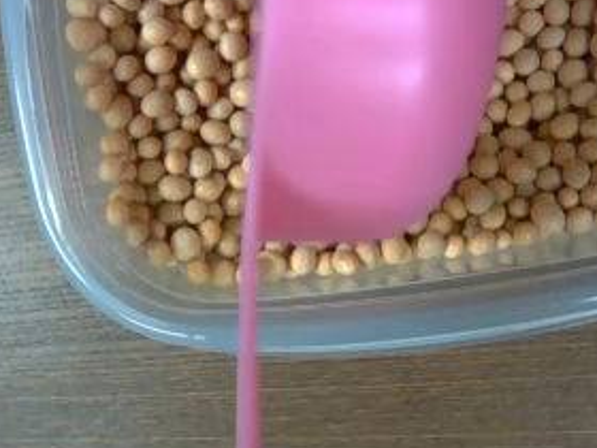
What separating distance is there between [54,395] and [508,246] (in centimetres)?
15.3

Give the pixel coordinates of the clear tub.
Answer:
(427,318)

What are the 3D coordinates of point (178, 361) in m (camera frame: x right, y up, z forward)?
(-0.039, -0.044, 0.218)

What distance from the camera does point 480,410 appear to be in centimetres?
20.6

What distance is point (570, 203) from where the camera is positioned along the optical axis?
0.17 m

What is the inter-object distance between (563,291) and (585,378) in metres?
0.08

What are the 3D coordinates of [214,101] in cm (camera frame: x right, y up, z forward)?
(-2.1, 3.0, 17.1)

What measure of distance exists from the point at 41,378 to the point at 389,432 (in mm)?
116

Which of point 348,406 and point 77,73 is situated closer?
point 77,73

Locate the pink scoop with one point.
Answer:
[374, 71]

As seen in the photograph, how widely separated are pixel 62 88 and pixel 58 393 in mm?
117

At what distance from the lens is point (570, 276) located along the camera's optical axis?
135 mm

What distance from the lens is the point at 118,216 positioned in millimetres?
156

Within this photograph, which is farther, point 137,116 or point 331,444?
point 331,444

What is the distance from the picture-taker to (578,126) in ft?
0.56

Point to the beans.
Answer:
(160, 176)

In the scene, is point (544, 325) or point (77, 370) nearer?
point (544, 325)

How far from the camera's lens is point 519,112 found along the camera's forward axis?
17.5 cm

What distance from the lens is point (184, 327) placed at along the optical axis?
0.466 ft

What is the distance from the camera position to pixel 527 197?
0.17 meters
